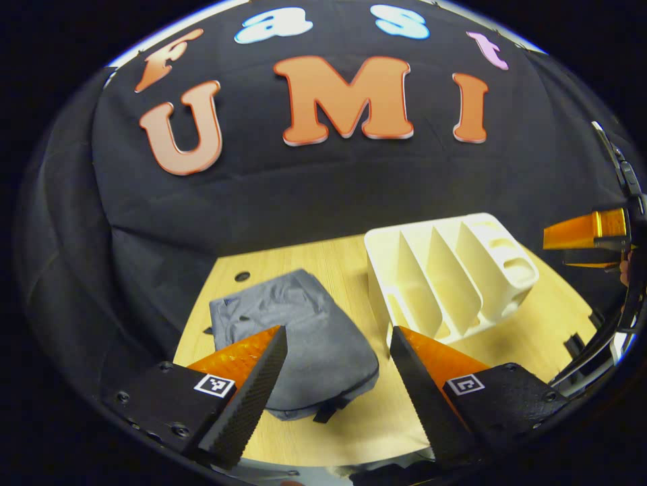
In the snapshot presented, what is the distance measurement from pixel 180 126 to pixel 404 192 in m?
0.768

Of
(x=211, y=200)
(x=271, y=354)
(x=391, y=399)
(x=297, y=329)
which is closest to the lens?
(x=271, y=354)

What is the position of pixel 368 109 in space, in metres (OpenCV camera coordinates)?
(0.118, -0.416, 0.473)

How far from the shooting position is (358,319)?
47.8 cm

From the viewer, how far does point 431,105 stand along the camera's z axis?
46.2 centimetres

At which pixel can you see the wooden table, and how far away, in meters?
(313, 260), 0.716 meters

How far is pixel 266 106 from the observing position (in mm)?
460

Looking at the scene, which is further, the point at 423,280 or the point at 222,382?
the point at 423,280

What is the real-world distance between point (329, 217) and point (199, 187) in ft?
1.490

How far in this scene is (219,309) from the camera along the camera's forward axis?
52.1 centimetres

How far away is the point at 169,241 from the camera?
0.705m

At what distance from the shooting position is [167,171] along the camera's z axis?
0.537 metres

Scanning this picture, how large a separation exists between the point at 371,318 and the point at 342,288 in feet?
0.440

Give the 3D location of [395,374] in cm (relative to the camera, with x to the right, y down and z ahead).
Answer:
(13.6, 28.6, 32.5)

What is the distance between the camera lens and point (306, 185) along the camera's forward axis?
633 mm

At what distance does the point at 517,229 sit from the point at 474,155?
1.906ft

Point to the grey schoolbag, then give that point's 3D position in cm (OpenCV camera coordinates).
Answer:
(297, 337), at (-5.7, 22.8, 41.6)

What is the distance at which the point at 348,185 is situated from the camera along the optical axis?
25.35 inches

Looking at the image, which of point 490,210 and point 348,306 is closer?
point 348,306

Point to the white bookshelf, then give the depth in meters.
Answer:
[449, 277], 0.409 meters
